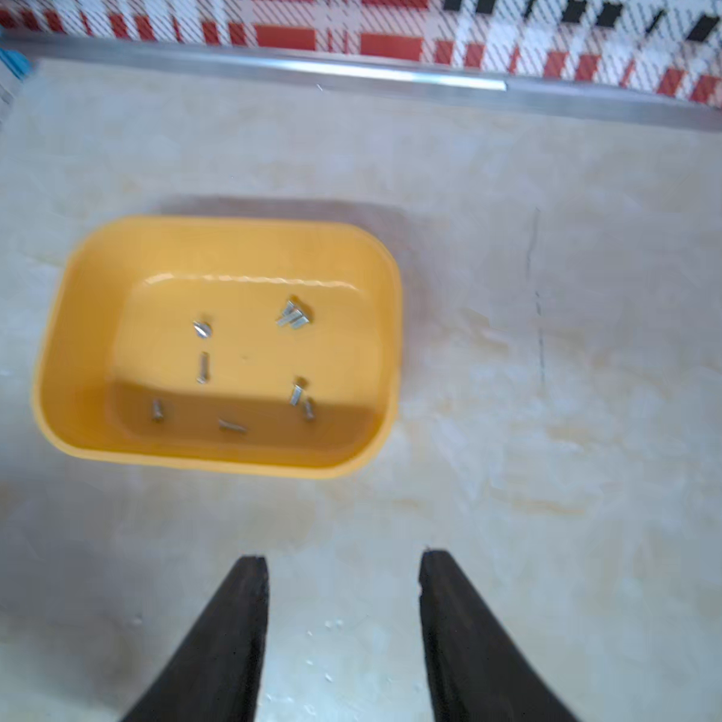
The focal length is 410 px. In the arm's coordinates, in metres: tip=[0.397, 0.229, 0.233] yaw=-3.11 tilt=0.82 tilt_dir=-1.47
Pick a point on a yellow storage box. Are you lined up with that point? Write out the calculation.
Yellow storage box: at (82, 324)
Spot straight below the gripper: (360, 539)
Offset right in the picture ≈ -0.209 m
Offset up in the picture ≈ 0.141 m
Picture right, in the arm's axes = (cos(yaw), sin(yaw)) = (cos(-3.11), sin(-3.11)) = (-1.000, -0.032)
Picture up, in the arm's axes = (-sin(yaw), cos(yaw)) = (0.032, -1.000)
Move = offset right × picture right + offset up × picture up = -0.209 × (-1.000, -0.032) + 0.141 × (0.032, -1.000) = (0.214, -0.134) m
Target = tip + move = (0.397, 0.229) + (0.214, -0.134) = (0.611, 0.095) m
Distance to move = √(0.214² + (-0.134)²) = 0.252 m
Lined up (within 0.02 m)? 0.252 ≥ 0.02, so no
